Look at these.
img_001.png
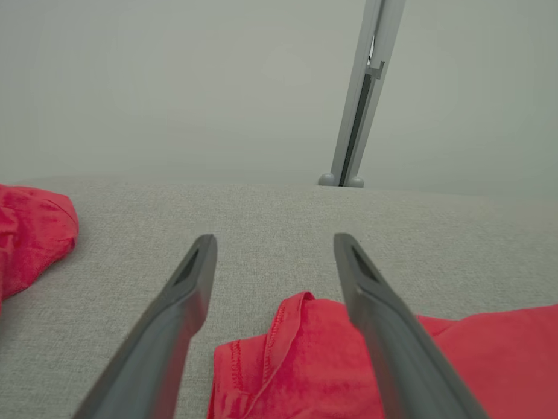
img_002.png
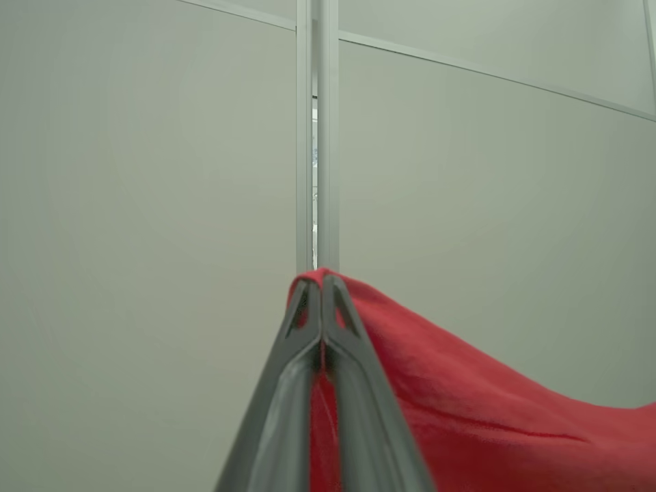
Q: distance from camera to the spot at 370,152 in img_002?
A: 0.618 metres.
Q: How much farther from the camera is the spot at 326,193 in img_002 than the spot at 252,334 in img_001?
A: 0.382 metres.
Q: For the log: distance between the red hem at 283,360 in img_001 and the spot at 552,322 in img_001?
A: 0.203 metres.
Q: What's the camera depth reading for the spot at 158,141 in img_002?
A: 0.497 metres.
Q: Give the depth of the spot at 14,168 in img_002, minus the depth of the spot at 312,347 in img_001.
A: 0.247 metres.
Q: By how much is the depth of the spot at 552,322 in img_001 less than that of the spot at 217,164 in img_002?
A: 0.324 metres.
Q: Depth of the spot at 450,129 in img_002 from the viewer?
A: 0.690 metres.
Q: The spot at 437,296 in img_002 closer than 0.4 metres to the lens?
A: No.
